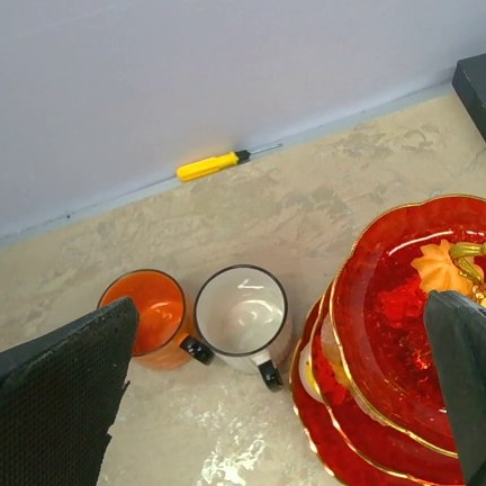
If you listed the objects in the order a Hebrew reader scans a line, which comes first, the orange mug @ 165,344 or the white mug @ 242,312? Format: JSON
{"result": "the white mug"}
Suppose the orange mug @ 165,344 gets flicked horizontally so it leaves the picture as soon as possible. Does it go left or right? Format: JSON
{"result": "left"}
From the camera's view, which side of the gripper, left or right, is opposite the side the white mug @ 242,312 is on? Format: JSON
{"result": "right"}
